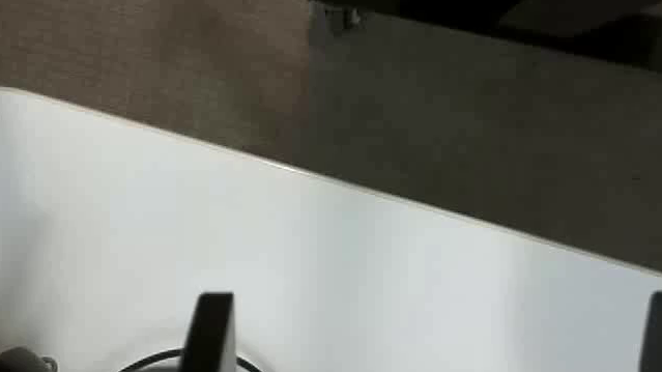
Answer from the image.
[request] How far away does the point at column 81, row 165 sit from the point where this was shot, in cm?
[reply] 49.9cm
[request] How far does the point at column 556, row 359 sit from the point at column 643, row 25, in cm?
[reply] 84.7cm
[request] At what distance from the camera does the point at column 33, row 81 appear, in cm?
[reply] 130.4cm
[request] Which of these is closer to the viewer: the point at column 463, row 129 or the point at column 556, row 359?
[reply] the point at column 556, row 359
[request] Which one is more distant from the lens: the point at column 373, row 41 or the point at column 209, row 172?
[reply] the point at column 373, row 41
